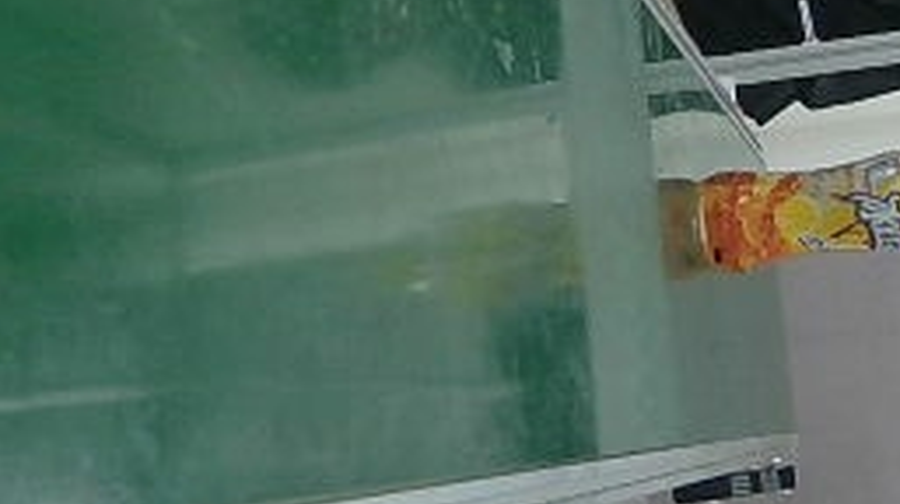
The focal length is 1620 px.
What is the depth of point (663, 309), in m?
0.853
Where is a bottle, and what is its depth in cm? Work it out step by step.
Location: (810, 222)
Edges: (865, 163), (874, 250)
Apparent size = sqrt((874 - 865)^2 + (250 - 163)^2) = 87 px
True size: about 6.3 cm
Distance = focal length * true size / apparent size = 1620 * 6.3 / 87 = 117.3 cm
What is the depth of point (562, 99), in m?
0.661
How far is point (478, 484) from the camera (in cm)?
46.3
